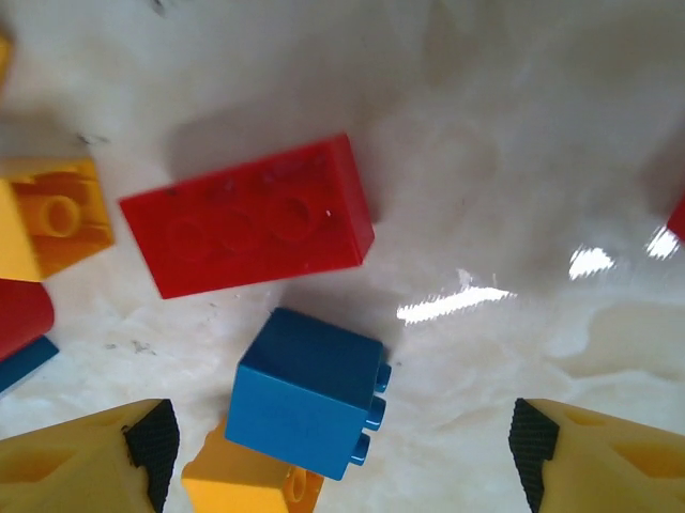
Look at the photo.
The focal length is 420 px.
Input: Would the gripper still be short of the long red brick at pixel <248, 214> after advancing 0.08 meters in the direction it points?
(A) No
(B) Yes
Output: A
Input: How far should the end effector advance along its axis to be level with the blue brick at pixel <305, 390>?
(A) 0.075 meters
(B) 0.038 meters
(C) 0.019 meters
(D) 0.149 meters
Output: C
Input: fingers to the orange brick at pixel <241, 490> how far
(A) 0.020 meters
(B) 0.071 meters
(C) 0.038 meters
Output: B
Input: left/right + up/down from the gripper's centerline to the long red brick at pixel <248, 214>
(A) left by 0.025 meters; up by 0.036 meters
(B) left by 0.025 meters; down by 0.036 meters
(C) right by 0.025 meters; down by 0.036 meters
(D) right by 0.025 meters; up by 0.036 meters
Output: A
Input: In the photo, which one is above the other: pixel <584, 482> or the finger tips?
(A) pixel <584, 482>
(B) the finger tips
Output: B
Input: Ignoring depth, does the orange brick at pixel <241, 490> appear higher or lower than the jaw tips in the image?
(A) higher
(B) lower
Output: B
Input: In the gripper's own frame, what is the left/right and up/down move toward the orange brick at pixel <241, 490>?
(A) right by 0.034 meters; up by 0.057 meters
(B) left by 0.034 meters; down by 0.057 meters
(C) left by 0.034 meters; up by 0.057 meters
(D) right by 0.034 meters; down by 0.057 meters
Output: B
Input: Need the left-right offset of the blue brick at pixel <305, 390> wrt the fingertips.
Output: Left by 0.011 meters
